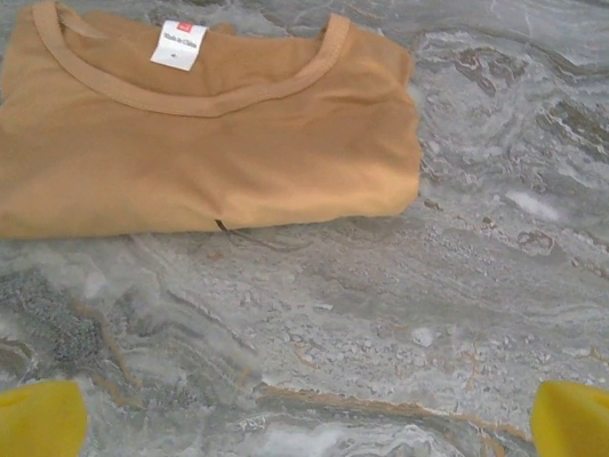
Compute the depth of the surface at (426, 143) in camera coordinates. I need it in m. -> The surface at (426, 143) sits about 0.295 m away.
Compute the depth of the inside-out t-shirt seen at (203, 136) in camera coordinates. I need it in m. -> The inside-out t-shirt seen at (203, 136) sits about 0.262 m away.
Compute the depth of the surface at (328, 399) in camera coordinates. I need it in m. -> The surface at (328, 399) sits about 0.216 m away.
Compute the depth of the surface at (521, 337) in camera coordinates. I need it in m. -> The surface at (521, 337) sits about 0.236 m away.
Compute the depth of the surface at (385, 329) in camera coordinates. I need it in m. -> The surface at (385, 329) sits about 0.234 m away.
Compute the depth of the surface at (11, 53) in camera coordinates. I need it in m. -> The surface at (11, 53) sits about 0.263 m away.
